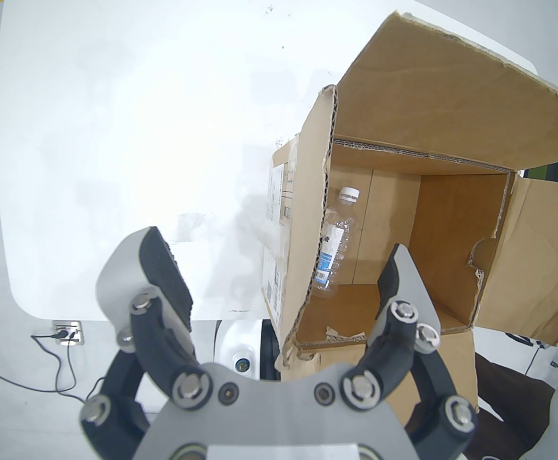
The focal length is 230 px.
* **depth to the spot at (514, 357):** 162 centimetres
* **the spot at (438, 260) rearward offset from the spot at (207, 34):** 7 centimetres
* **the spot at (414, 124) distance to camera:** 19 centimetres
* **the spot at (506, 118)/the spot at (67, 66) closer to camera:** The spot at (506, 118)
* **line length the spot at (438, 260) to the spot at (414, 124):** 30 centimetres
